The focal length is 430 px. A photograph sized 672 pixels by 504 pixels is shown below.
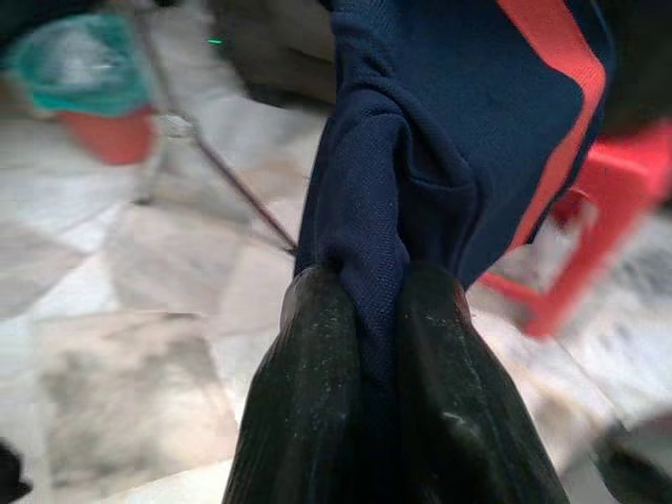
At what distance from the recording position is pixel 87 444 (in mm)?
688

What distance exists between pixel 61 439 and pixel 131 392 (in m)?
0.121

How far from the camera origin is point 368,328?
70 mm

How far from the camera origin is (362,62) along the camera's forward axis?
109 millimetres

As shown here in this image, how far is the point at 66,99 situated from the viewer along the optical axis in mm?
806

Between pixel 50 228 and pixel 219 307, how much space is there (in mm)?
413

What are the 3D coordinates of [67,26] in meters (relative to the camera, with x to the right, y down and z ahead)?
(-0.562, -0.469, 0.876)

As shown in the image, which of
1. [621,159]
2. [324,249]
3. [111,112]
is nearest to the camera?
[324,249]

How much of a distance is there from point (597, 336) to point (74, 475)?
95.2cm

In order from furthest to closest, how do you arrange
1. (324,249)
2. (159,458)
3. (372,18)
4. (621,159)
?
1. (159,458)
2. (621,159)
3. (372,18)
4. (324,249)

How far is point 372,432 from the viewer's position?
6.6 centimetres

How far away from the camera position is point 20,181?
943mm

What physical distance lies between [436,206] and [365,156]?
24 millimetres

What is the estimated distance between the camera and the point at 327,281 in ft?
0.241

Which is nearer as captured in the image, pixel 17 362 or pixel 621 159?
pixel 621 159

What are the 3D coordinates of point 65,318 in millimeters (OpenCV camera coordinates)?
(-518, 126, 801)

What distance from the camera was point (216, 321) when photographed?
0.809 metres

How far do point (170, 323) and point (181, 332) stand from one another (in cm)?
2.8

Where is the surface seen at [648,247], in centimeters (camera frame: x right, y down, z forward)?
(69.0, -1.2, 93.6)

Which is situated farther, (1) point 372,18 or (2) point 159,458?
(2) point 159,458

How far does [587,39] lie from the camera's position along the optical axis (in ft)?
0.429

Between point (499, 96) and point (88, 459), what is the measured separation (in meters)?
0.805

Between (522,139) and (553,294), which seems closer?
(522,139)
